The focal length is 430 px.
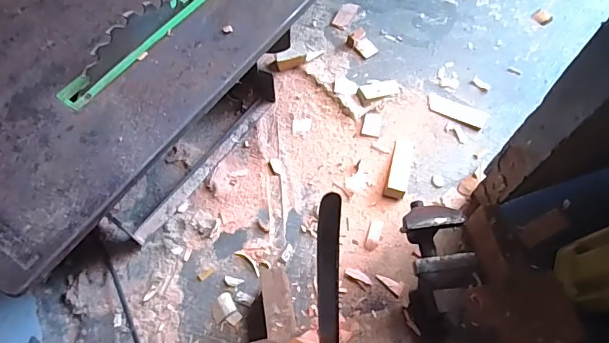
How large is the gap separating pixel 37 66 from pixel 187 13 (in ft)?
0.550

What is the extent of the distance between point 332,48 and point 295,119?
0.162 meters

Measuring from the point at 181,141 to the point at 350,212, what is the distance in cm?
28.9

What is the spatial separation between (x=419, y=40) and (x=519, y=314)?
19.61 inches

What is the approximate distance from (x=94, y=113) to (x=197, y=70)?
0.369ft

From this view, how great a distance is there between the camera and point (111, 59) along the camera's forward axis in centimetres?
45.4

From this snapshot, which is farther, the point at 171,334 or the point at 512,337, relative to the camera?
the point at 171,334

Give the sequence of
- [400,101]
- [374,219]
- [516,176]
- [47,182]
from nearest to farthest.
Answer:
1. [47,182]
2. [516,176]
3. [374,219]
4. [400,101]

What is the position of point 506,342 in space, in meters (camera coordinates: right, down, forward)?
(0.217, 0.183, 0.468)

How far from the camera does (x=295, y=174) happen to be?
0.673 m

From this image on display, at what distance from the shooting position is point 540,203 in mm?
635

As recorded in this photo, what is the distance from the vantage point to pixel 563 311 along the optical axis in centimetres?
48.4

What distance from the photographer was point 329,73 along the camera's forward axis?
0.746 meters

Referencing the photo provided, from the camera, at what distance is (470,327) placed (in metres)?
0.472

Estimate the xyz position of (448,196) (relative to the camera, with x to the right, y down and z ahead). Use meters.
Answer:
(0.218, 0.037, 0.651)

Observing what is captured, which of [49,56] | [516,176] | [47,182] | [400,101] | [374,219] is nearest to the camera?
[47,182]

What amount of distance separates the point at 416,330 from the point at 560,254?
0.885ft

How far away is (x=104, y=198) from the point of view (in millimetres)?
405

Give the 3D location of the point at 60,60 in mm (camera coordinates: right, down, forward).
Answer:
(-261, -119, 467)

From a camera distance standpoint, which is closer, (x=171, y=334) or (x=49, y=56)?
(x=49, y=56)

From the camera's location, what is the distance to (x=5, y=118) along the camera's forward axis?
1.424 feet

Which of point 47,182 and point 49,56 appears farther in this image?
point 49,56

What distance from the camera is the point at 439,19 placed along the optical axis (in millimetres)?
799
